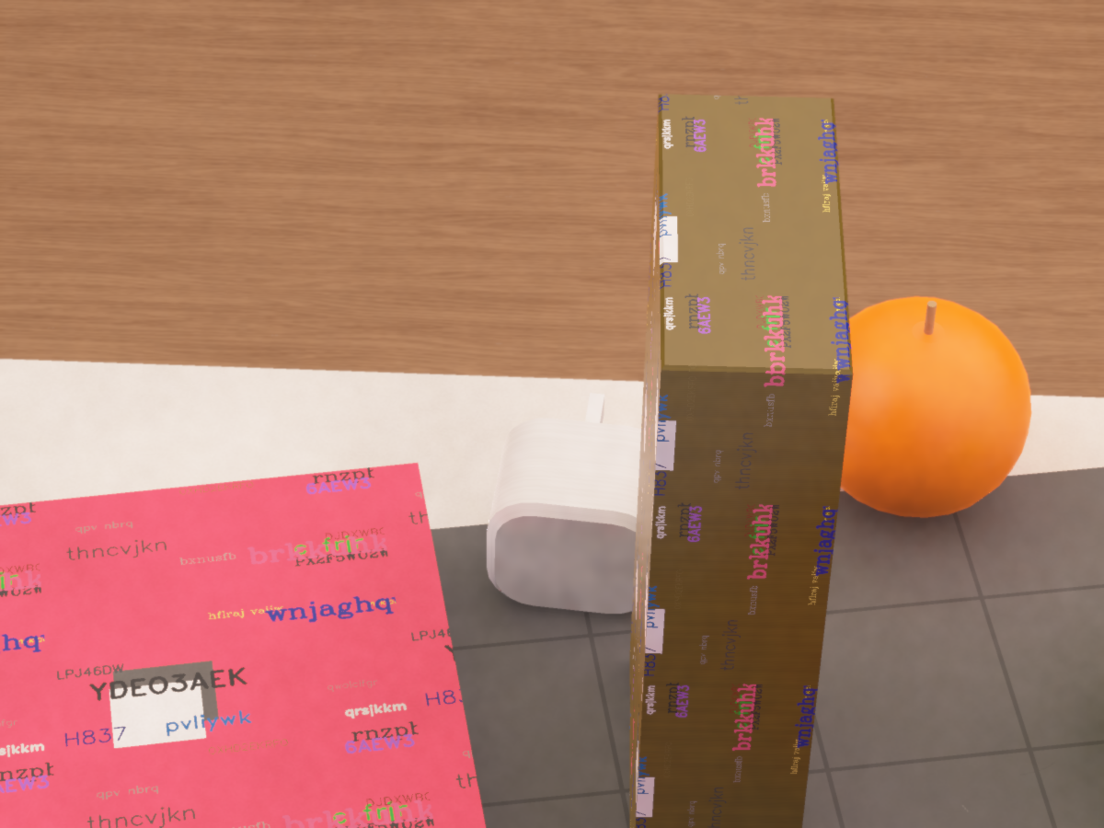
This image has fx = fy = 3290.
Q1. Find the distance between the surface at (503, 369) and the box seen at (737, 459). Give it in centimetres. Just the number.
A1. 151.0

Q2. Could you figure out which of the surface at (281, 534) and the box seen at (737, 459) is farther away?
A2. surface at (281, 534)

Q3. Of the charger seen at (567, 513) and the surface at (626, 372), which one is farther from the camera?
A3. surface at (626, 372)

Q4. Camera-wise, the surface at (503, 369) or the surface at (426, 621), which is closer?
A4. surface at (426, 621)

Q5. i need the depth for the surface at (1015, 378)
Give it in centimetres. Just the number.
A5. 88.4

Q6. So which is further, the surface at (943, 176) or the surface at (353, 630)?
A6. surface at (943, 176)

Q7. how far between the charger seen at (567, 513) and the surface at (353, 630)
Give it in centimetres. Just the number.
A7. 6.5

